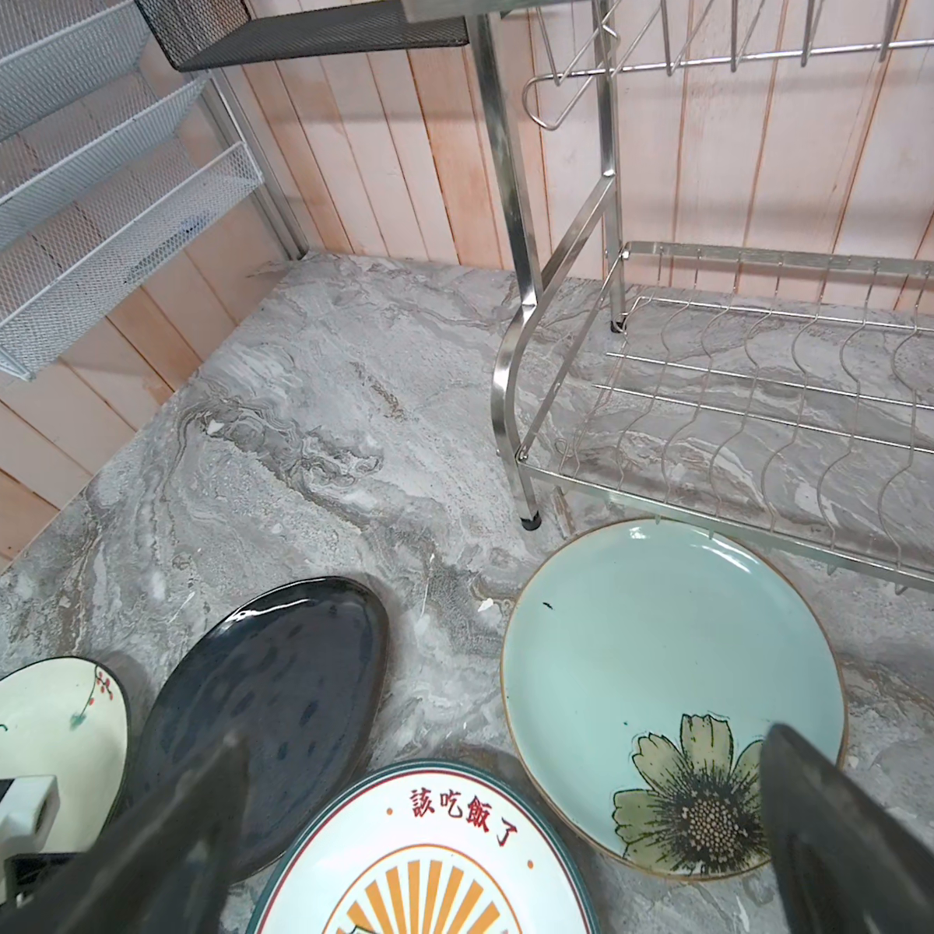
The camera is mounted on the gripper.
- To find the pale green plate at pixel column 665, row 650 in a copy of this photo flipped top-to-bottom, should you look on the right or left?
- right
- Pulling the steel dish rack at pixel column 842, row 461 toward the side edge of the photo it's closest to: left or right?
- right
